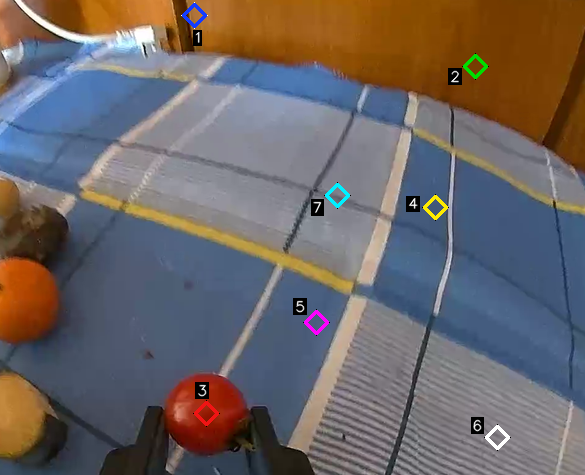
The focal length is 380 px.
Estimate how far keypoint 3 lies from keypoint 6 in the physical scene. about 12.8 centimeters
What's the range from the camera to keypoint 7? about 21.1 centimeters
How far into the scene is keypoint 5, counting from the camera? about 16.0 centimeters
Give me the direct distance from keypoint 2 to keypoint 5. about 28.7 centimeters
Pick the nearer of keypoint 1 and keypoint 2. keypoint 2
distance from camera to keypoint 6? about 13.3 centimeters
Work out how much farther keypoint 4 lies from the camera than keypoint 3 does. about 12.1 centimeters
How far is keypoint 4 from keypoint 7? about 6.0 centimeters
